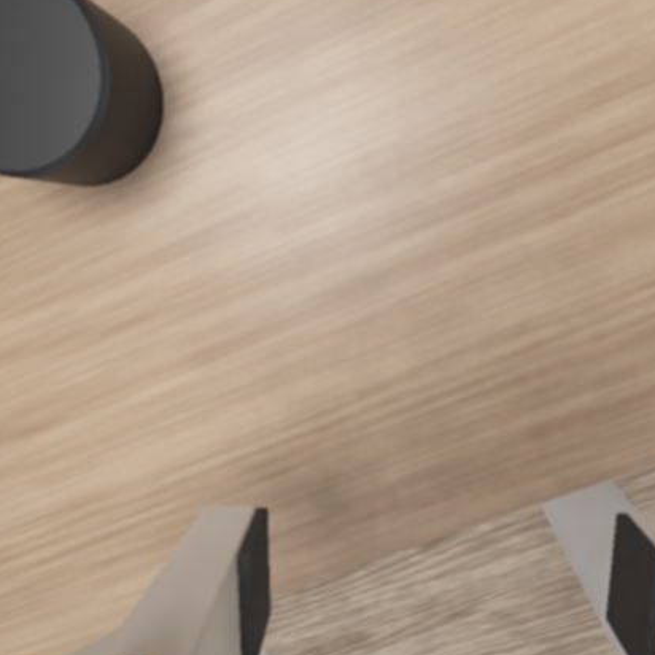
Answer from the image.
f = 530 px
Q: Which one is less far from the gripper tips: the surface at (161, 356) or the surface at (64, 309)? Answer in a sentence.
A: If you compare the surface at (161, 356) and the surface at (64, 309), the one nearest the gripper jaws is the surface at (161, 356).
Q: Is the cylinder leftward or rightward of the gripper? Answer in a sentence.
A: With the gripper as reference, the cylinder sits to the left.
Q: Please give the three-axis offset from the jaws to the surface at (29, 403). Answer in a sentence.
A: For the tool tip to get to the surface at (29, 403), move it 10.1 centimeters left, 1.7 centimeters up and 3.8 centimeters forward.
